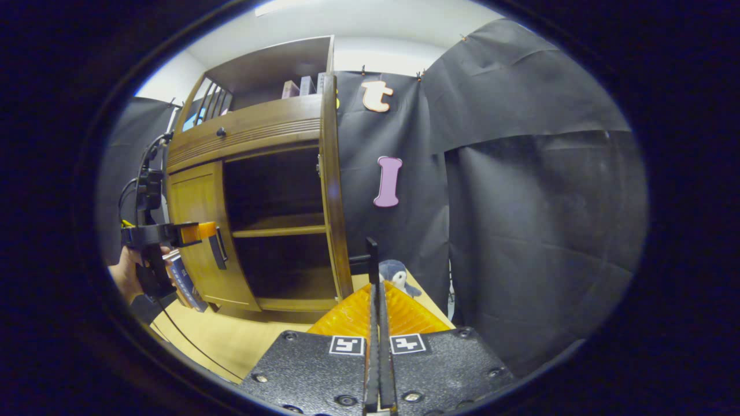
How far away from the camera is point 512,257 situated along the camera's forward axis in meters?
0.558

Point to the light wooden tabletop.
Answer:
(232, 341)

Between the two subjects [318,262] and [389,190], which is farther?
[389,190]

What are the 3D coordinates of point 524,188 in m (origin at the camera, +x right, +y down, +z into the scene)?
(0.558, -0.098, 0.498)

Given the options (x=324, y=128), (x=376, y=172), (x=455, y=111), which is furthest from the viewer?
(x=376, y=172)

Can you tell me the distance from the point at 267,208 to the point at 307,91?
2.025 ft

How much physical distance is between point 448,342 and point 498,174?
2.553 feet

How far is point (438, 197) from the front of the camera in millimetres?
1158

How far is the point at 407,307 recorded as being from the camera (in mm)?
100

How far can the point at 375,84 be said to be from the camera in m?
1.098

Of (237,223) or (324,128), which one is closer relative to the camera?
(324,128)

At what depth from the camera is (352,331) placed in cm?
7.5

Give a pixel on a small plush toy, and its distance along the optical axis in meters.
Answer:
(398, 274), 0.510 meters

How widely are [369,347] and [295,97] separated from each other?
0.554 meters

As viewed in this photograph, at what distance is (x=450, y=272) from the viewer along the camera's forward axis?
1.145 meters

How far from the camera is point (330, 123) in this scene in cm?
11.9

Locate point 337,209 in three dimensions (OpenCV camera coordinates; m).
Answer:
(-0.024, -0.002, 0.131)

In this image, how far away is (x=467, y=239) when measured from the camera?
912 millimetres

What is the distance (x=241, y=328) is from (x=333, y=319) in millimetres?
643
